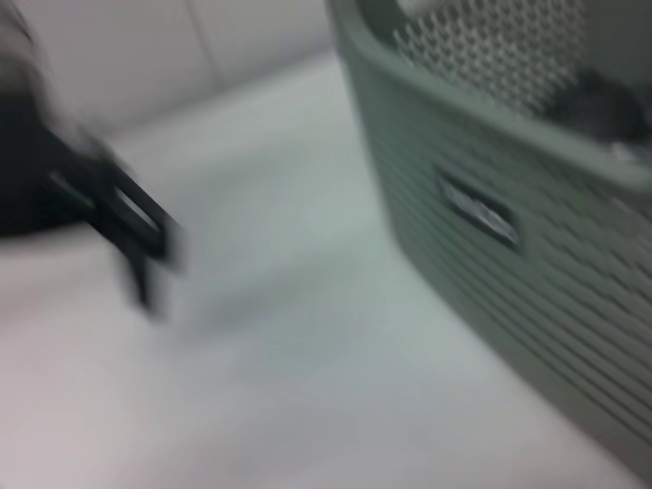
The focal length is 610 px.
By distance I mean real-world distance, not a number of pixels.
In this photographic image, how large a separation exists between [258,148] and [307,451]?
0.37 m

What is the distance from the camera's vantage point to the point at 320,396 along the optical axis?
1.190 feet

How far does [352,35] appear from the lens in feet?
1.04

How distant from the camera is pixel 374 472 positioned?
316mm

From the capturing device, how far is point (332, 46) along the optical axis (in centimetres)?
80.6

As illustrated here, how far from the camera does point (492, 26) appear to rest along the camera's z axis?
0.43m

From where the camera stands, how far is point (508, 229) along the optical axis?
0.26 m

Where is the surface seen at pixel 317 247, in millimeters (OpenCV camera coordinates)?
(-11, 0, 478)

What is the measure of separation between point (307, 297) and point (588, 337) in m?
0.23

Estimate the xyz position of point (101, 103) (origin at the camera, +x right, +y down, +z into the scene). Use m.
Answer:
(-0.270, -0.169, 0.730)

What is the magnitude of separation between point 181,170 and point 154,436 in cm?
33.5

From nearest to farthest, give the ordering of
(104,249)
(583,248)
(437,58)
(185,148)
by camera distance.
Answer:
(583,248) < (437,58) < (104,249) < (185,148)

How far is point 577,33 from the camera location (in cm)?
45.1

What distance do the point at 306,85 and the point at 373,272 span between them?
0.37m

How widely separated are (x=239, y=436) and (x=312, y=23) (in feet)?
1.90

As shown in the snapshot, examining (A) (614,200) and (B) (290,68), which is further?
(B) (290,68)

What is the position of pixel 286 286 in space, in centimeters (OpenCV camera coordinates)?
(-3.3, 2.9, 45.0)

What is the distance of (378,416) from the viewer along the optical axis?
342 millimetres

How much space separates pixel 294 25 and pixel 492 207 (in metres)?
0.59

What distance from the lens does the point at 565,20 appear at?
1.456 ft

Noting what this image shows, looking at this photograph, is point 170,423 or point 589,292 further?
point 170,423

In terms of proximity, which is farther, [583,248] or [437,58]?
[437,58]

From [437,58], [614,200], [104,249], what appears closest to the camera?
[614,200]
